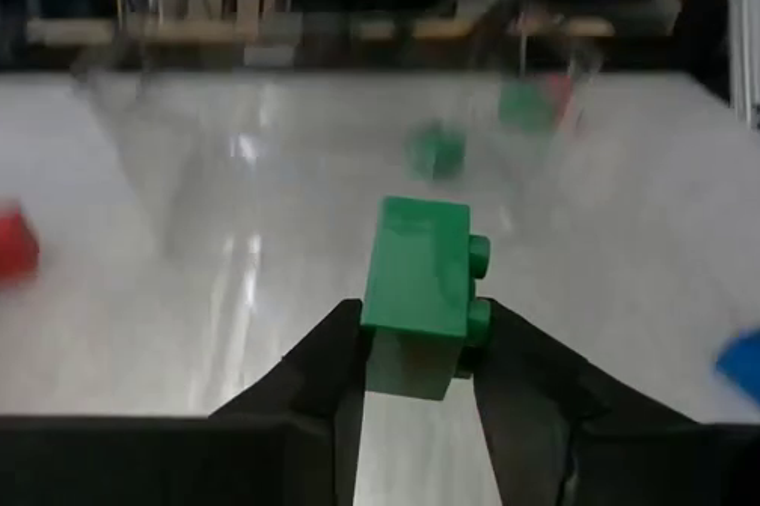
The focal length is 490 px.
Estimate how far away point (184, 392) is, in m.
0.22
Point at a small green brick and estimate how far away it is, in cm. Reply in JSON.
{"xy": [421, 292], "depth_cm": 9.0}
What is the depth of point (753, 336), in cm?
21.6
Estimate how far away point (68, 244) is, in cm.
29.5
